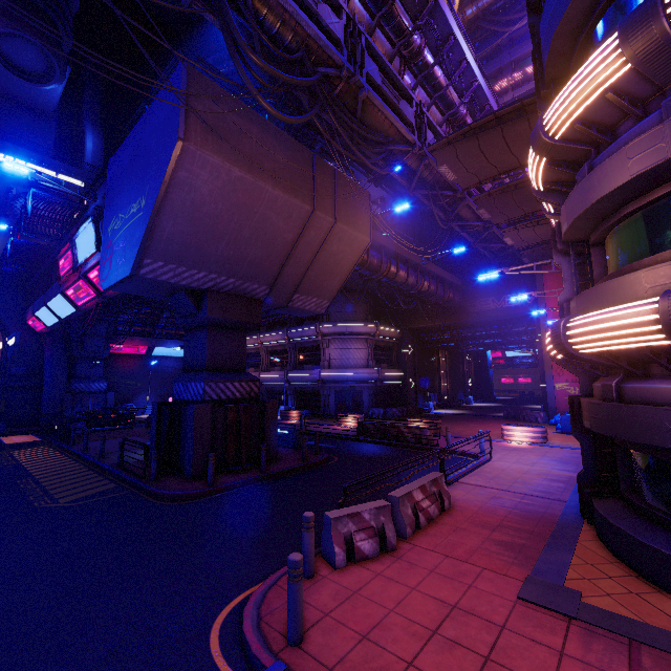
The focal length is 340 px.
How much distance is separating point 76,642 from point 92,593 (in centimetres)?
127

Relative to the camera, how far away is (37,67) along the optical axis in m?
31.8

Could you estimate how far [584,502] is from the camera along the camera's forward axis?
844cm

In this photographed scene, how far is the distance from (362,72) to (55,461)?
21.9m

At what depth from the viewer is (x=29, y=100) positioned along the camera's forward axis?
3938cm

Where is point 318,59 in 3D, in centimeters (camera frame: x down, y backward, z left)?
(-933, -1134, 58)

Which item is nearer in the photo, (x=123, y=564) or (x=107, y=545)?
(x=123, y=564)

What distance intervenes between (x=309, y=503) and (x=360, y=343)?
23.9m

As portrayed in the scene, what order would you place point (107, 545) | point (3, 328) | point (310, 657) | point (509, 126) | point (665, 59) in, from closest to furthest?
1. point (310, 657)
2. point (665, 59)
3. point (107, 545)
4. point (509, 126)
5. point (3, 328)

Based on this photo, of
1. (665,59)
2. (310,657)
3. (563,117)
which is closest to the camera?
(310,657)

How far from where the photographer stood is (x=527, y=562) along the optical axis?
6445mm

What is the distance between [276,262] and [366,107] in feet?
23.7

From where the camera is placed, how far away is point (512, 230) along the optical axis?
68.3ft

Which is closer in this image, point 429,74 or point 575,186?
point 575,186

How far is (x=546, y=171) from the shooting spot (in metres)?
8.49

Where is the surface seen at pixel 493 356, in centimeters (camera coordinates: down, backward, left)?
(416, -6494, -3054)

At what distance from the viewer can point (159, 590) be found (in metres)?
6.05

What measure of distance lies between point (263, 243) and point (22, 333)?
102 ft

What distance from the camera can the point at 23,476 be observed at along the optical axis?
13836 millimetres

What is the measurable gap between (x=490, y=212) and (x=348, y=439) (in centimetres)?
1562

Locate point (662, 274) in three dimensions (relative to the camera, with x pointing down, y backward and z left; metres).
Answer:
(-1.02, -5.56, -5.41)

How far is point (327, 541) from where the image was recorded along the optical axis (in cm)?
657

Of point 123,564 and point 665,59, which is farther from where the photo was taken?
point 123,564
